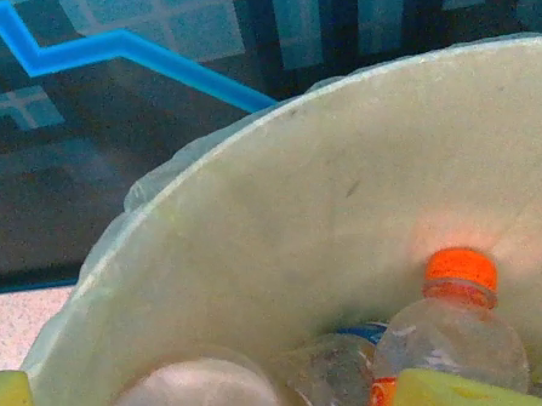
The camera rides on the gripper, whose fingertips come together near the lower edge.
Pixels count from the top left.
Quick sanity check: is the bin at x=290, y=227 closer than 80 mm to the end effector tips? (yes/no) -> No.
